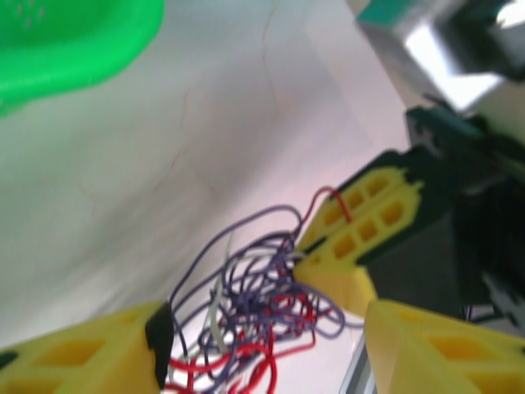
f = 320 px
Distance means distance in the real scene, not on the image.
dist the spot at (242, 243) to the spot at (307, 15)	0.333 meters
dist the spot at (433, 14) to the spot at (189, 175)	0.182 meters
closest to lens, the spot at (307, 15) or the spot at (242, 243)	the spot at (242, 243)
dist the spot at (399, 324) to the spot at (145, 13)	0.138 meters
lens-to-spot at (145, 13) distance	0.126 meters
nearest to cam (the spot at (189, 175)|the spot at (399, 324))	the spot at (399, 324)
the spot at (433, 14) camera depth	0.080 meters
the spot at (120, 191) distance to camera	0.196 meters
